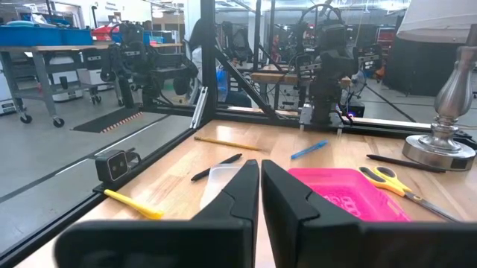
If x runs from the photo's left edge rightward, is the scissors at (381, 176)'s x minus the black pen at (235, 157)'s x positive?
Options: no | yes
yes
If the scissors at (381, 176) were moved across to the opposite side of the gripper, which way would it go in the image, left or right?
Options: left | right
left
